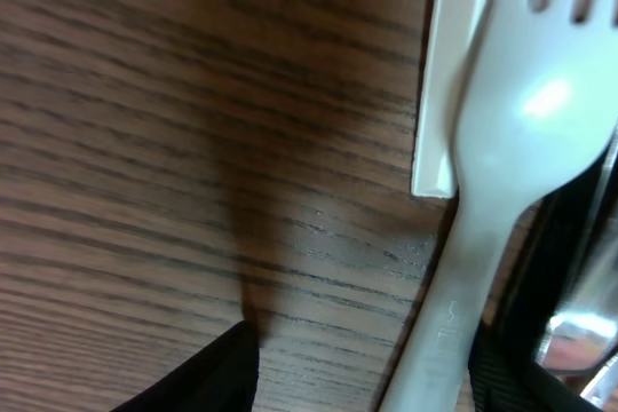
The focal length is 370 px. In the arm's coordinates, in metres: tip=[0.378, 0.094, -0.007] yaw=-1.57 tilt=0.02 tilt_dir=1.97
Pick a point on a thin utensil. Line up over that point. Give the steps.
Thin utensil: at (549, 80)
Spot straight below the gripper: (362, 335)
Error right in the image ≈ 0.029 m
Error up in the image ≈ 0.065 m
Image right, in the arm's axes = (cos(yaw), sin(yaw)) = (cos(-1.57), sin(-1.57)) = (0.001, -1.000)
Image up, in the arm's axes = (-sin(yaw), cos(yaw)) = (1.000, 0.001)
Move = error right × image right + error up × image up = 0.029 × (0.001, -1.000) + 0.065 × (1.000, 0.001) = (0.065, -0.029) m
Goal = tip + move = (0.378, 0.094) + (0.065, -0.029) = (0.443, 0.065) m
Length of the move = √(0.065² + (-0.029)²) = 0.071 m
Lined up already (within 0.02 m)? 0.071 ≥ 0.02, so no
